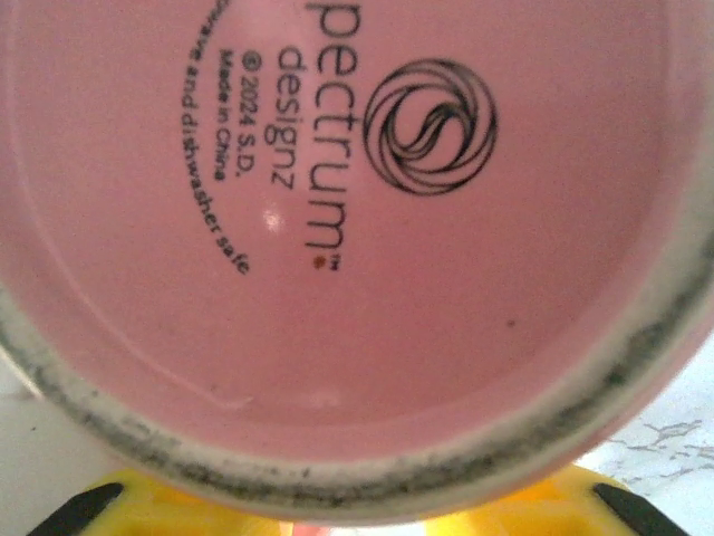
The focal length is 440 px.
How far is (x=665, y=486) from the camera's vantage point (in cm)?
15.2

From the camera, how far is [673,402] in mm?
150

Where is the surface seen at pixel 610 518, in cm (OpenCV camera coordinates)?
(3.3, 3.2, 5.6)

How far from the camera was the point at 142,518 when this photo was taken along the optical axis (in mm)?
58

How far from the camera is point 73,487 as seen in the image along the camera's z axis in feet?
0.578

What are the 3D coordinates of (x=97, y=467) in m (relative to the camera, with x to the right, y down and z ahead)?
(-0.104, 0.079, 0.175)

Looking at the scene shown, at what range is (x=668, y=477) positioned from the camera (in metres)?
0.152

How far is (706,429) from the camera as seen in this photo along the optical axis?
0.149 meters

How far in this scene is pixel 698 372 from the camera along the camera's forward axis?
0.485ft

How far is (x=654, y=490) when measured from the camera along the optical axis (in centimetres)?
15.3

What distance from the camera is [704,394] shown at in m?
0.148

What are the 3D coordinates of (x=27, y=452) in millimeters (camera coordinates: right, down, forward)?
(-134, 74, 178)
